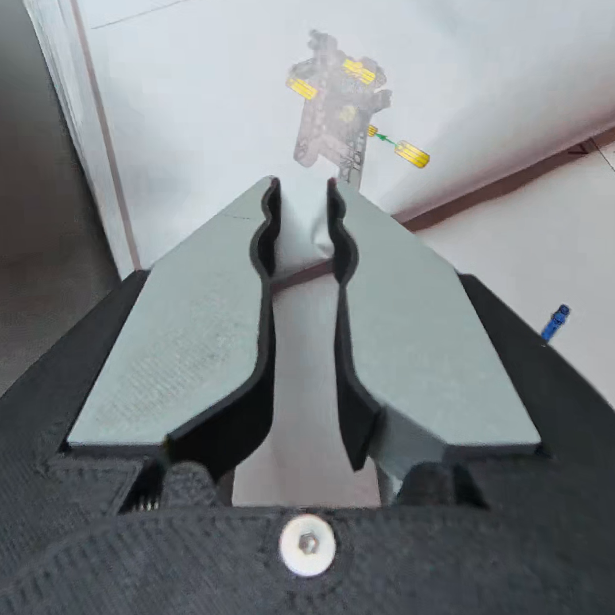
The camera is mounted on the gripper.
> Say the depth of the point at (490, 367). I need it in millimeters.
78 mm
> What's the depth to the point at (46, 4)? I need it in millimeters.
167 mm
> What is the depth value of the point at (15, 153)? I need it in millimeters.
167 mm
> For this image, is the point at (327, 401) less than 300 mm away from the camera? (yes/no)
yes
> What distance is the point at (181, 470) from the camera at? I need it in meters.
0.06 m
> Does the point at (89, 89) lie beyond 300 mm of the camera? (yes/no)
no
